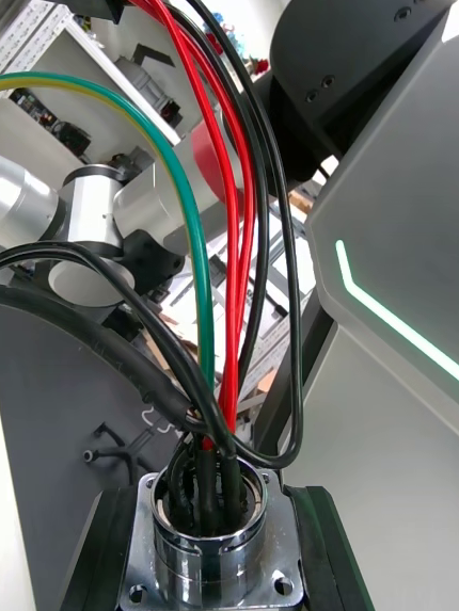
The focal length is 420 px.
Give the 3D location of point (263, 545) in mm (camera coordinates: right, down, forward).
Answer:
(8, 55, 94)

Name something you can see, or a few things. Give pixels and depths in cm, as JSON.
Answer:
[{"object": "flanged socket", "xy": [208, 537], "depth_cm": 8.6}]

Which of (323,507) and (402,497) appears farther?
(402,497)

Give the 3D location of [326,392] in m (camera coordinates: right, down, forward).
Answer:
(0.045, 0.041, 0.194)

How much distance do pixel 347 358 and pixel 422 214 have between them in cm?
6.8

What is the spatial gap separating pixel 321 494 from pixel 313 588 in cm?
2.8

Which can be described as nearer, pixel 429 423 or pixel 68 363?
pixel 429 423

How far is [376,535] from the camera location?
16.9 centimetres

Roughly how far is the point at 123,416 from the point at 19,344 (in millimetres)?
732

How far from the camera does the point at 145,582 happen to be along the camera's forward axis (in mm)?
84

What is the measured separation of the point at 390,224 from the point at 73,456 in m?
2.036

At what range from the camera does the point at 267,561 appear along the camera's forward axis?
0.300ft

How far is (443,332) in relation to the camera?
152mm

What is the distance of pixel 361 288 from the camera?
18.0cm

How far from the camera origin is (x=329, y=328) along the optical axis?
201mm

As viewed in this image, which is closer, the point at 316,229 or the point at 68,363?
the point at 316,229

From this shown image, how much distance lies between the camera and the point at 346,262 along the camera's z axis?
18.6cm

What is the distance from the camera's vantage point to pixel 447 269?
0.154 metres
